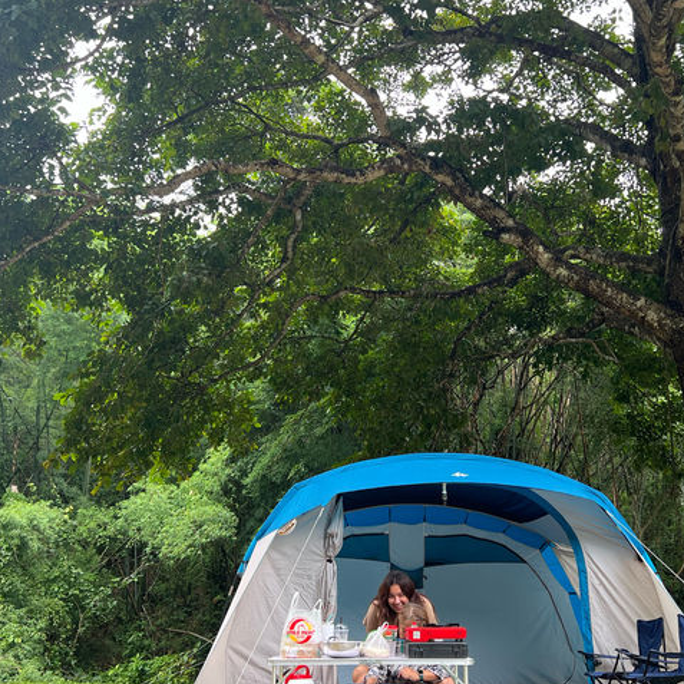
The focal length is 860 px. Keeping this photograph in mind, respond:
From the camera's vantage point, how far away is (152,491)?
14781mm

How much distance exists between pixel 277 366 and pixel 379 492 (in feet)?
9.77

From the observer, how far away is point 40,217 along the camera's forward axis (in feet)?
23.5

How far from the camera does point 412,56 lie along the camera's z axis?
7.86 meters

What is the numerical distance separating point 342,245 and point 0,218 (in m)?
3.07

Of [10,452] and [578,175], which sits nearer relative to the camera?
[578,175]

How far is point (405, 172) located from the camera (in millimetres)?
7419

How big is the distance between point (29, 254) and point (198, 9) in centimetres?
248

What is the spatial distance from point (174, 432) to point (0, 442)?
33.3 ft

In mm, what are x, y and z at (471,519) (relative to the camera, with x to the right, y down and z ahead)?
(1036, 1428, 6827)

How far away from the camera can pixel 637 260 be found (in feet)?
23.9

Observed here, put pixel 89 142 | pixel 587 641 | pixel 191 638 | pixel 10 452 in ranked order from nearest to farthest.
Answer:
pixel 587 641
pixel 89 142
pixel 191 638
pixel 10 452

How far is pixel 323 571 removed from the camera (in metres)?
5.85

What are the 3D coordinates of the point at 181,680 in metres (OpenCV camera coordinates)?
(-2.28, 4.81, 12.25)

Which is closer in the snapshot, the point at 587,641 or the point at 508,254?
the point at 587,641

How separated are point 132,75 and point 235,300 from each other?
6.92 feet

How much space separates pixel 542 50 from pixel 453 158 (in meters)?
1.21

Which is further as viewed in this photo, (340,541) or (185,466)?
(185,466)

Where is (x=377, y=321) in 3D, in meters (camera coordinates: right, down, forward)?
(0.38, -0.21, 9.00)

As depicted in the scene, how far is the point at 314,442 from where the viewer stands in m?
12.2

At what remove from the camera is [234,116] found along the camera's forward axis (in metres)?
8.37

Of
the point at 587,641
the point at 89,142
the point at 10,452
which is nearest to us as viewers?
the point at 587,641

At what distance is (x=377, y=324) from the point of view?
899 cm
